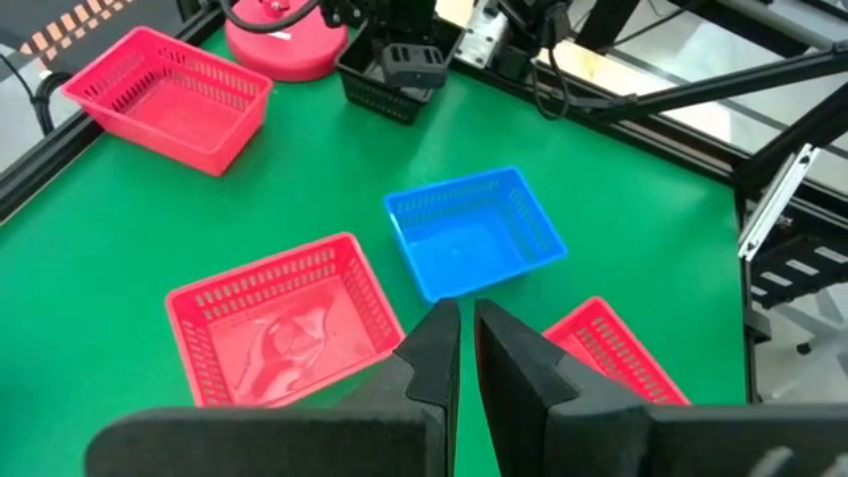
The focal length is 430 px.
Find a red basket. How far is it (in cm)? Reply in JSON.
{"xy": [166, 94], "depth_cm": 46.3}
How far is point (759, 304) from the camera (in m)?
0.740
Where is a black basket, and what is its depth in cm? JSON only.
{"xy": [395, 101], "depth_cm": 48.6}
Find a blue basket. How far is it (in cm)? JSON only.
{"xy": [475, 233], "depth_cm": 46.7}
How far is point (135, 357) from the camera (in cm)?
34.5
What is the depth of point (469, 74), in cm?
58.7
